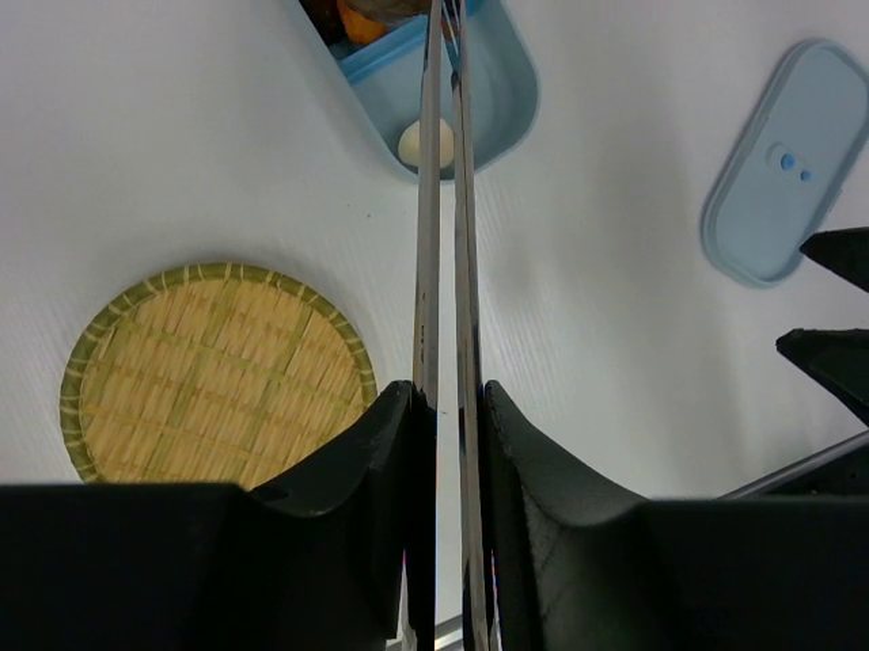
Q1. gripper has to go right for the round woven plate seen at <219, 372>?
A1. no

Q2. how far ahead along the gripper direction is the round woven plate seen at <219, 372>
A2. about 10.4 cm

